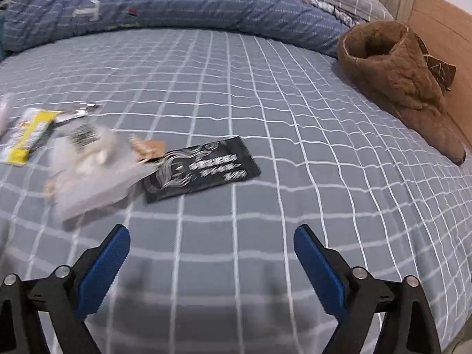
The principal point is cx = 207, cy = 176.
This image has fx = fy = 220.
**Question:** Express the location of the black wet-wipe packet relative to the camera as a 3D vector in inches, with the axes being x right, y down, z forward.
**Answer:** (-0.6, -0.1, 8.6)

